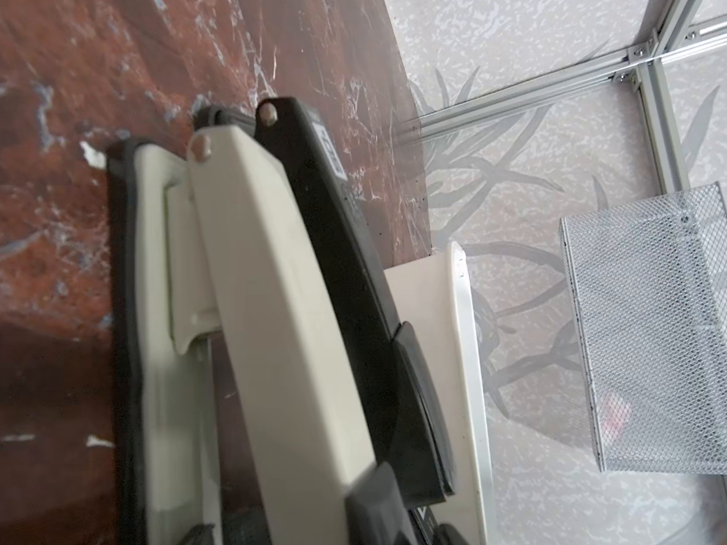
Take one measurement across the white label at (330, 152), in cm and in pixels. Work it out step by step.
Physical size ≈ 2.0 cm
Endpoints: (318, 123), (342, 179)
Size in pixels = √((342 - 318)² + (179 - 123)²) = 61 px
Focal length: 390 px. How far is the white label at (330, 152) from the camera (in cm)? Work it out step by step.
Distance = focal length × physical size / size in pixels = 390 × 2.0 / 61 = 12.8 cm
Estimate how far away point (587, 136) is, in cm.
67.7
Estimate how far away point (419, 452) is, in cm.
13.6
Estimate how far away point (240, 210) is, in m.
0.087
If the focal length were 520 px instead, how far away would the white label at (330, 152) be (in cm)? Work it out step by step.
Distance = focal length × physical size / size in pixels = 520 × 2.0 / 61 = 17.0 cm
